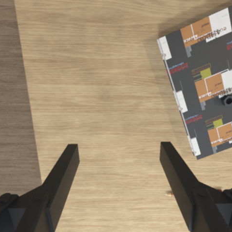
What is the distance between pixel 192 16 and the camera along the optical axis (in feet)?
0.819

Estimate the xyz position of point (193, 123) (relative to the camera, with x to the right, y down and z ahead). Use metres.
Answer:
(0.133, 0.012, 0.290)

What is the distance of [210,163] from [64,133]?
0.288m

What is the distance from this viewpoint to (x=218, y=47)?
9.86 inches

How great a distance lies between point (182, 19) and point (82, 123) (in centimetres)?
22.6

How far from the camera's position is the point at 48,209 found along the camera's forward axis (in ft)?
0.240

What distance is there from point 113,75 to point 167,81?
8.9 cm

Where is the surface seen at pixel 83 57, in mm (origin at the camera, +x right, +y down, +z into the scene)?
(-51, -91, 265)

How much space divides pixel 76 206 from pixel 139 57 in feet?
1.061

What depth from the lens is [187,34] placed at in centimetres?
24.4

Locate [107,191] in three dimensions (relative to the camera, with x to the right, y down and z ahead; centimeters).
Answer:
(-1.7, 15.7, 35.4)

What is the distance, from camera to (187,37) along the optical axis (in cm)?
24.5

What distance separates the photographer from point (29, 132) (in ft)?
3.442

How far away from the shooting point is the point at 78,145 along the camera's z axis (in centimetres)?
31.6

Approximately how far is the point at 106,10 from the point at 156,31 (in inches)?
3.07

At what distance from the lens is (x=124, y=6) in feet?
0.799

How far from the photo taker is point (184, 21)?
0.252m
